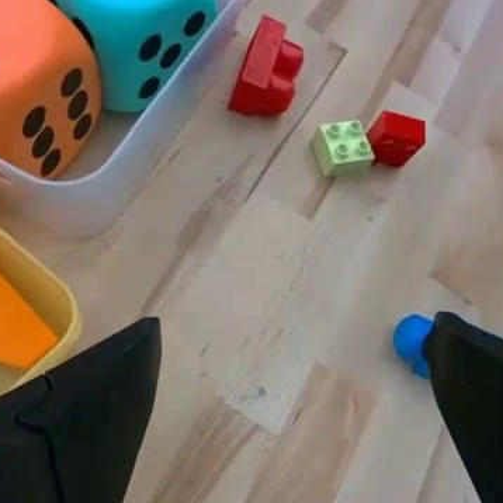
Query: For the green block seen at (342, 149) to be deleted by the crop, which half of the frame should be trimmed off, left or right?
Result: right
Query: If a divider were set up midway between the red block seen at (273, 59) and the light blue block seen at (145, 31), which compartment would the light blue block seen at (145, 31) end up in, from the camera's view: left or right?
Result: left
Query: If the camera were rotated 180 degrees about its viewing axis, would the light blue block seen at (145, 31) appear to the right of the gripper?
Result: yes
